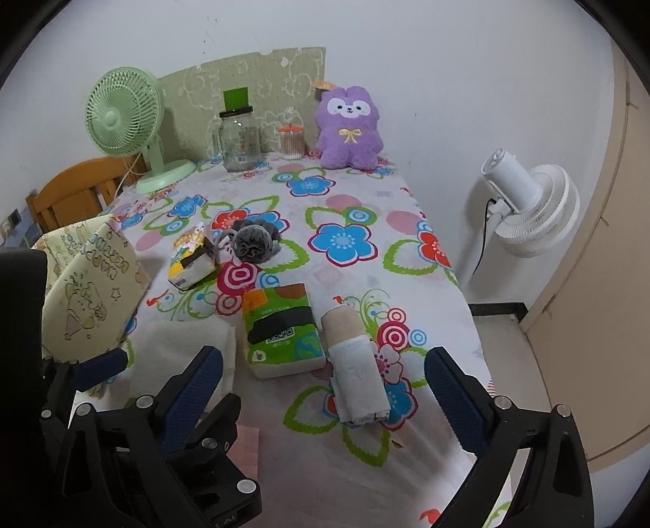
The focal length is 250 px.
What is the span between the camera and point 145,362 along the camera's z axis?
0.156 m

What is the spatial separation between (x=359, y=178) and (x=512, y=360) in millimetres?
1116

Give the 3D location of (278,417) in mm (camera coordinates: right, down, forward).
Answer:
(-31, 97, 152)

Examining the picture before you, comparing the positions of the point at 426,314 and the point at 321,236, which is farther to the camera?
the point at 321,236

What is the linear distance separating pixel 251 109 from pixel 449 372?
0.545 metres

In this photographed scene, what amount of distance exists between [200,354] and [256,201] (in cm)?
32.4

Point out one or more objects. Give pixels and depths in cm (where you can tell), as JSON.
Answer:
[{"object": "grey bath pouf", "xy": [253, 240], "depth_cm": 24.8}, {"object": "rolled beige-and-white cloth", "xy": [357, 374], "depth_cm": 16.0}, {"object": "pale yellow fabric bin", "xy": [89, 293]}, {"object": "white floor fan", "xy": [528, 203], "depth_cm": 43.4}, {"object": "green tissue pack", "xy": [280, 325], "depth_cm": 18.1}, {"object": "purple plush", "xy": [349, 130], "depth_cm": 43.5}]

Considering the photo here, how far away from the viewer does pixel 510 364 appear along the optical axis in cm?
88.2

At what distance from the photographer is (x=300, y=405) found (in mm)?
160

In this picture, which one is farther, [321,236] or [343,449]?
[321,236]

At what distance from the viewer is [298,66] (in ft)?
1.415

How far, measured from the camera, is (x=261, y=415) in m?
0.153

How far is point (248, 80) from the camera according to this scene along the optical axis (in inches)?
17.75

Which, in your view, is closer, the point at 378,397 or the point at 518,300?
the point at 378,397

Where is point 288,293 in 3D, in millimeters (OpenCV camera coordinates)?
(-28, 12, 202)

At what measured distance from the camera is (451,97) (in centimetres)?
45.2

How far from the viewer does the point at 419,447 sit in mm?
133

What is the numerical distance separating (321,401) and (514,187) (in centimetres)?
60.7
